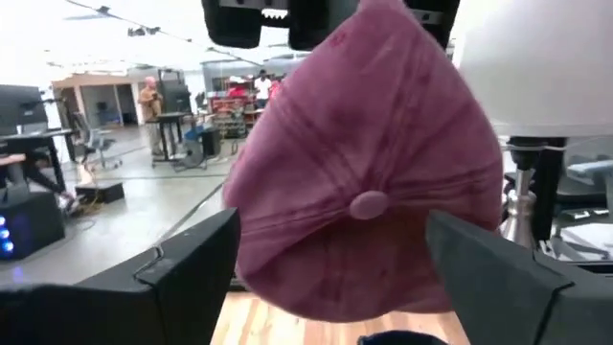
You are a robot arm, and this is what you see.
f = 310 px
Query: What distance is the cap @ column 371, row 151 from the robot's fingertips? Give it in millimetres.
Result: 31 mm, roughly.
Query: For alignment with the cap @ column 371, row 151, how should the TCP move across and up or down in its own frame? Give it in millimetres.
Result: It's 13 mm right and 25 mm up.
